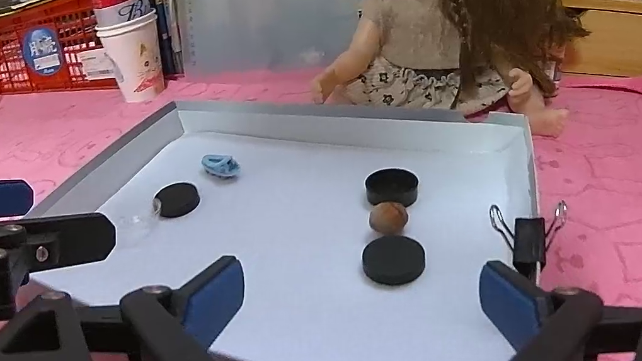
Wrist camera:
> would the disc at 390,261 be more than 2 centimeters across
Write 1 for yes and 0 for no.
1
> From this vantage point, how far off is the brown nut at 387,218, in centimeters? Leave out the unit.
26.3
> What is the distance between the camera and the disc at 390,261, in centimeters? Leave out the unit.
24.1
